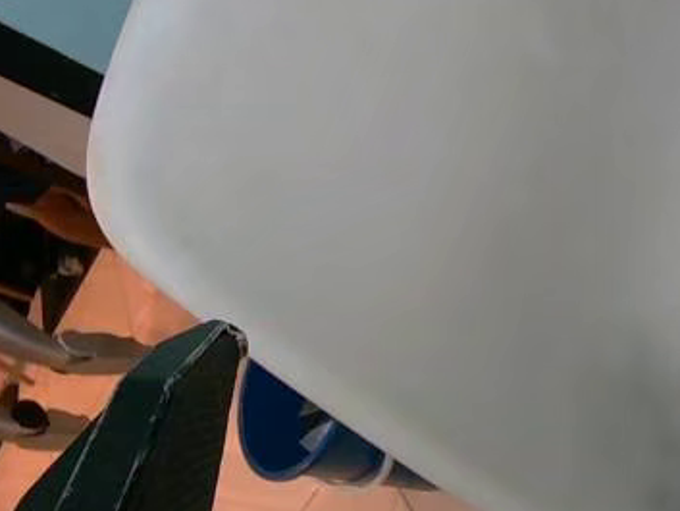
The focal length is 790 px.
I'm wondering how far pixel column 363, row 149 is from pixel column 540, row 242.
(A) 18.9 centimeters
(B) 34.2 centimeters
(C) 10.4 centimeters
C
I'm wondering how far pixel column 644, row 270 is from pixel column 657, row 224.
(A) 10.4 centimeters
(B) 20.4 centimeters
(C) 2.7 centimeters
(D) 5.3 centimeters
C
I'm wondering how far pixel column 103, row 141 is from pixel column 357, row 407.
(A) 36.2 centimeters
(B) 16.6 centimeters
B
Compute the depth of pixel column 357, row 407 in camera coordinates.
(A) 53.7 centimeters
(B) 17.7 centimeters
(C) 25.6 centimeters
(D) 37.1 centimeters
D
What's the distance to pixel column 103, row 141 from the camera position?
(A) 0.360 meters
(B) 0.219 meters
A
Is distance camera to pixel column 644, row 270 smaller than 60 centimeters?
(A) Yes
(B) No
A
